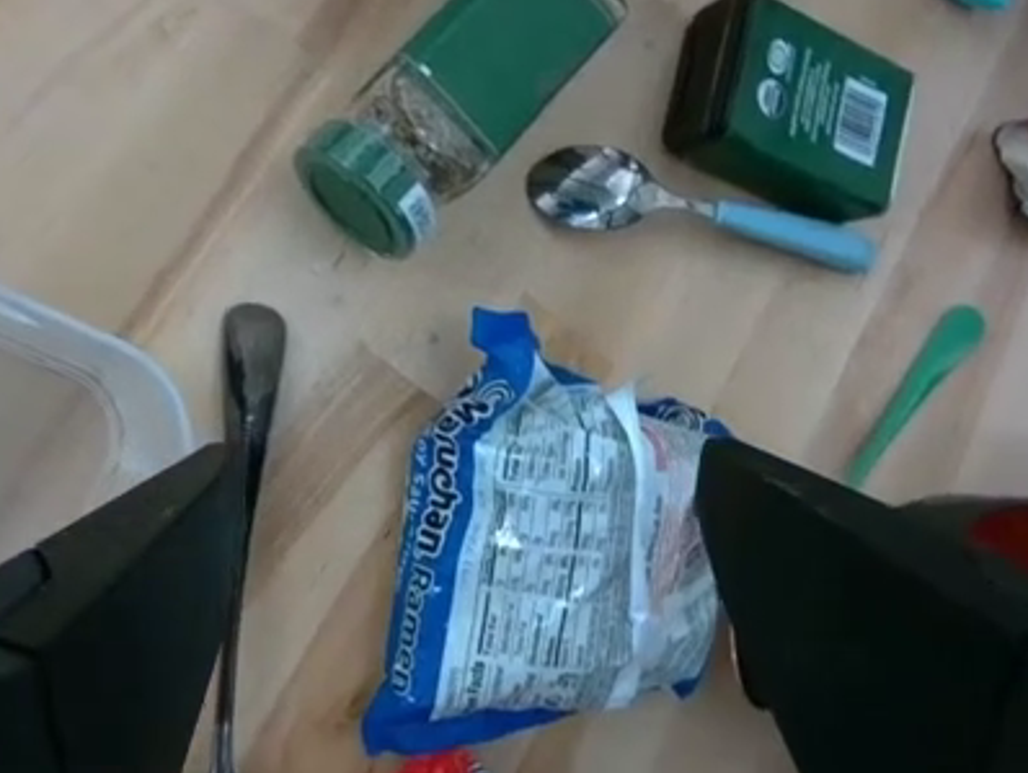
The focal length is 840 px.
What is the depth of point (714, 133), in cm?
28.6
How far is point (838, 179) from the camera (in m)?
0.298
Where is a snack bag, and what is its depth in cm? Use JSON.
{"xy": [554, 616], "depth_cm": 23.3}
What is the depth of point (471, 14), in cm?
23.7
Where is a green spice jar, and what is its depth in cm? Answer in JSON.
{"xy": [461, 89], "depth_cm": 23.5}
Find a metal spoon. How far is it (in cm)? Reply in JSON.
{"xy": [254, 329], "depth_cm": 25.2}
